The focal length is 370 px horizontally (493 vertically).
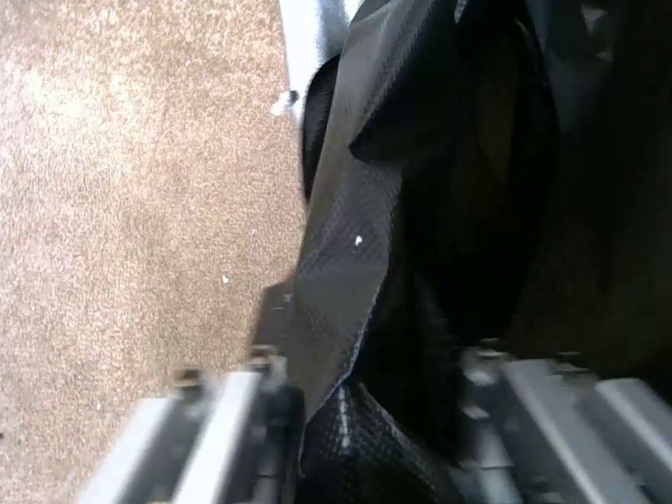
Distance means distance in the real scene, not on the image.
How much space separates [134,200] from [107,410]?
0.146 metres

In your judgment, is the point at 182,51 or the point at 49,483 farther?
the point at 182,51

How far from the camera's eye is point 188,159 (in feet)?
1.196

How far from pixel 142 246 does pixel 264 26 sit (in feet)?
0.710

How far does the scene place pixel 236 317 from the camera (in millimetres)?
343

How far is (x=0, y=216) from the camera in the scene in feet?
1.105

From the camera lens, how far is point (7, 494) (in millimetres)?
299

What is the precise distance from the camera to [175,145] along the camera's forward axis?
36.6cm

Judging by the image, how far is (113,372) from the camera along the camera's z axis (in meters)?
0.324

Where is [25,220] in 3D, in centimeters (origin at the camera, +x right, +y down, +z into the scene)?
(-29.3, -2.2, 33.8)

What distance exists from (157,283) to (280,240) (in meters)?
0.118

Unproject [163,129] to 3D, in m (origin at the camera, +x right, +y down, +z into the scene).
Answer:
(-0.175, -0.093, 0.368)

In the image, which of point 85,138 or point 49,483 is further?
point 85,138

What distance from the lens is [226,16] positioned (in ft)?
1.303

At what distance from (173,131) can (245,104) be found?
75mm

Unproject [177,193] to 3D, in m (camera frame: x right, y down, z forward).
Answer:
(-0.156, -0.043, 0.357)

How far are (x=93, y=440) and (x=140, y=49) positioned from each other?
0.953 ft

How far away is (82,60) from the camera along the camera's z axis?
373 millimetres

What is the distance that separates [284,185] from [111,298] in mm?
179

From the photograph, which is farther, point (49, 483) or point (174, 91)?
point (174, 91)

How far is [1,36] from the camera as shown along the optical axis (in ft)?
1.213
